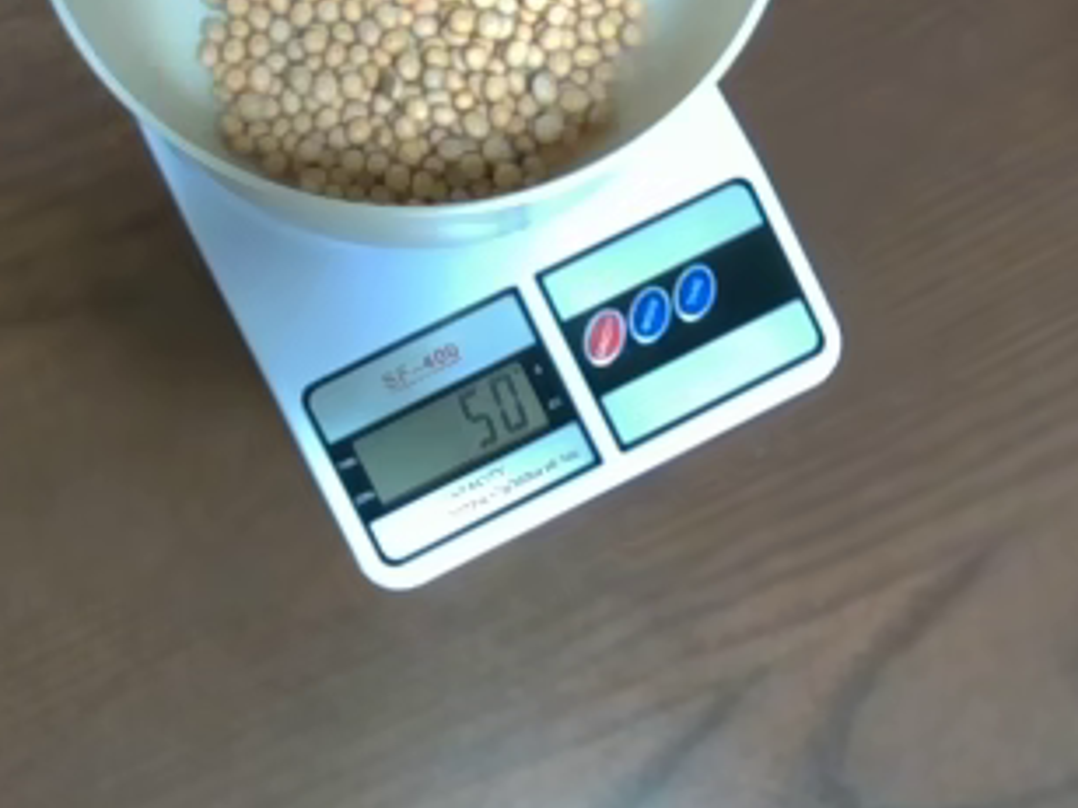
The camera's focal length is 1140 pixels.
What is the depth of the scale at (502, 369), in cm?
32.2
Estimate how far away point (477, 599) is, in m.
0.328
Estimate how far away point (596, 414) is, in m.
0.318
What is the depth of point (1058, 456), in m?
0.336
